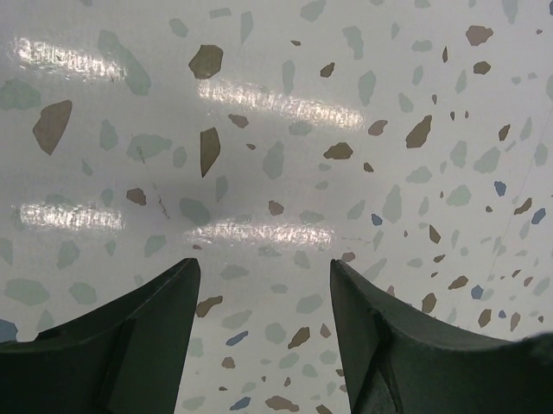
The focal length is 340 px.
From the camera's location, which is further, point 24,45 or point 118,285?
point 118,285

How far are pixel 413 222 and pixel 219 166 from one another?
0.470ft

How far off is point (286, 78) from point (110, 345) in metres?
0.158

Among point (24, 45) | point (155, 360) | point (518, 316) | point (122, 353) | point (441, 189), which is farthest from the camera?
point (518, 316)

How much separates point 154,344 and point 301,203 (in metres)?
0.133

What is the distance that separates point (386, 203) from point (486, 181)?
0.285 feet

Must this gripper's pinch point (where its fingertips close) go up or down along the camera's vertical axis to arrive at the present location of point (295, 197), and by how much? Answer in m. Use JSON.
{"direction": "up", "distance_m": 0.032}

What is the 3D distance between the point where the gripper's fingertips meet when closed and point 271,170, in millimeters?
69

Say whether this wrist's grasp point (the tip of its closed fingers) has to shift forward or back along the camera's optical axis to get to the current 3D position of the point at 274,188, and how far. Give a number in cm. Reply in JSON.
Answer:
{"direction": "forward", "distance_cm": 5.4}

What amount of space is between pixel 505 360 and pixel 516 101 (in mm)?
259

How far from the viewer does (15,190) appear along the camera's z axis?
16.2 centimetres

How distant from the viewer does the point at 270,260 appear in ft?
0.708

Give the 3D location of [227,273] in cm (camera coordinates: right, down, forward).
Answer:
(-3.4, 4.0, 20.9)

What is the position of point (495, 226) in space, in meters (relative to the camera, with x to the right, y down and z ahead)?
(0.171, 0.013, 0.268)

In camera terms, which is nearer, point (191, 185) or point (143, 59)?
point (143, 59)

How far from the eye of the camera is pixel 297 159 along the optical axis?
0.201 meters

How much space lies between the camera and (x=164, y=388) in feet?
0.339

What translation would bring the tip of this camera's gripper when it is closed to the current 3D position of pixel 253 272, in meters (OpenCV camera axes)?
(-0.010, 0.016, 0.067)

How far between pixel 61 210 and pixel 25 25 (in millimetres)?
84

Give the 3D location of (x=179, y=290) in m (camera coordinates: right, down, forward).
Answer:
(-0.036, 0.028, 0.117)

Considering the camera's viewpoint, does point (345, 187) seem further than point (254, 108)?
Yes

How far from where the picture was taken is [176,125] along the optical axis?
0.175 meters

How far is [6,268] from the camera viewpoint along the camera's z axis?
171 millimetres

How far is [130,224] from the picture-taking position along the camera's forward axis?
18.3 cm

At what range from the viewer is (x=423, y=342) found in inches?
2.43

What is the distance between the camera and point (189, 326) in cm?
13.2

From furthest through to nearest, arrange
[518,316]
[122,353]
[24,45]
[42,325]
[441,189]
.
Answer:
[518,316], [441,189], [42,325], [24,45], [122,353]
